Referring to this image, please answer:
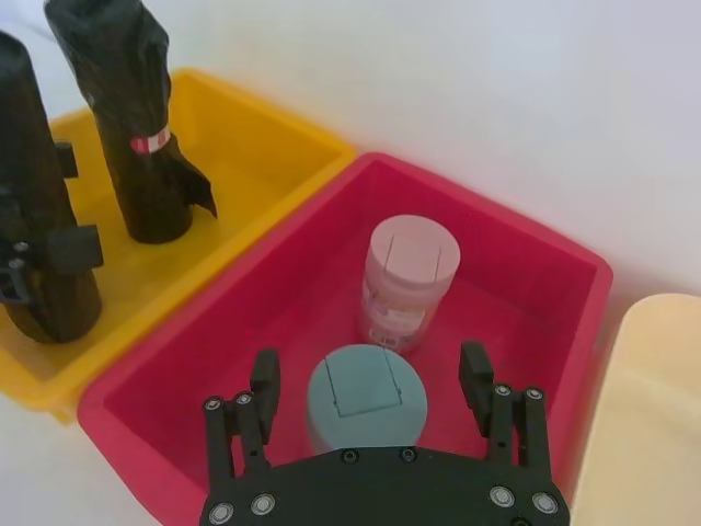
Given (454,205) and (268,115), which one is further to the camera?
(268,115)

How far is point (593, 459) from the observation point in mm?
252

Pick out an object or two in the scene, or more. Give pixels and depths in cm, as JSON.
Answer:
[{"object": "grey-lidded jar", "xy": [362, 401], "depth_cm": 17.5}]

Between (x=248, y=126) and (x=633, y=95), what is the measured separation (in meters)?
0.263

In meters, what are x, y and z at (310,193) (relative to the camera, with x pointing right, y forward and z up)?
(-0.027, 0.273, 0.044)

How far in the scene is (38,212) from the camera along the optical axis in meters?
0.171

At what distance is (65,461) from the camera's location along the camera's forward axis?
220 mm

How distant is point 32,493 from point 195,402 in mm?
84

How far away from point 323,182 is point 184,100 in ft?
0.553

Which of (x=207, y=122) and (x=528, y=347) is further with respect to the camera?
(x=207, y=122)

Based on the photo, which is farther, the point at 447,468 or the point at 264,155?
the point at 264,155

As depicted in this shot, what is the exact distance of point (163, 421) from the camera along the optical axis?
0.226 m

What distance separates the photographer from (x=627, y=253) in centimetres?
26.8

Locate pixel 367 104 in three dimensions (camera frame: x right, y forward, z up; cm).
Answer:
(1.1, 31.5, 11.6)

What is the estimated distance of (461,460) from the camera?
108 millimetres

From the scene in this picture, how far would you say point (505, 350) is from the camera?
0.961 feet

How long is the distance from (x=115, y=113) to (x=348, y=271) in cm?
17.8

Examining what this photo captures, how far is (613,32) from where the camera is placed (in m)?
0.207
